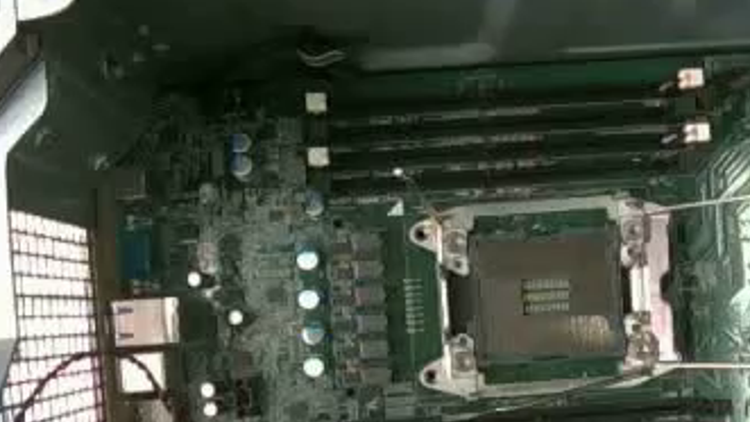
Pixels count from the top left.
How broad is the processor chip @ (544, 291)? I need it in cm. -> 5.9 centimeters
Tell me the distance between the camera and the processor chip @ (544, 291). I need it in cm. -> 35.1 centimeters
